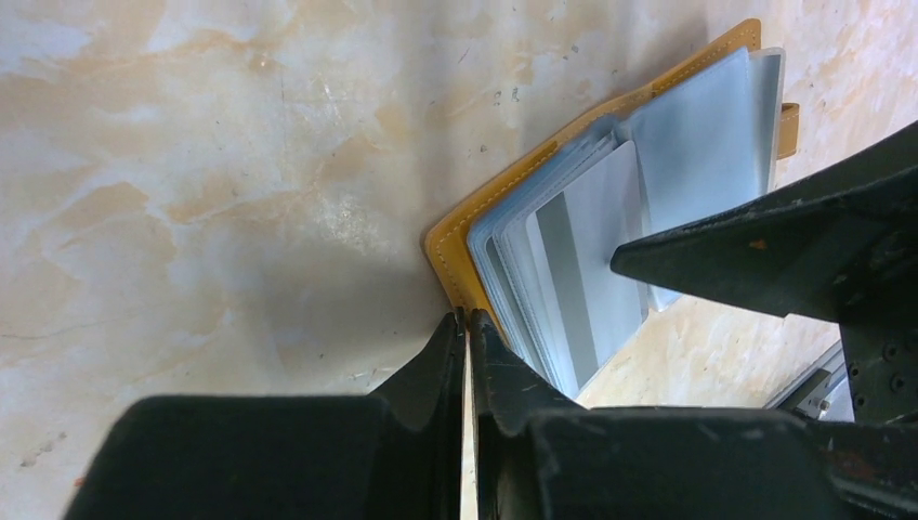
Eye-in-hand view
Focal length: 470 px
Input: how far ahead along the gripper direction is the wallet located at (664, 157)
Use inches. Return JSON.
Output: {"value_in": 2.4}
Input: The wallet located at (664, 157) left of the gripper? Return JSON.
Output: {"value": false}
